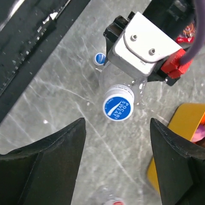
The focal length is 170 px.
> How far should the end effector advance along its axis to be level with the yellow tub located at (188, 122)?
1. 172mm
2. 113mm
1
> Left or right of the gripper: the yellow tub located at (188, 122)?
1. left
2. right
2
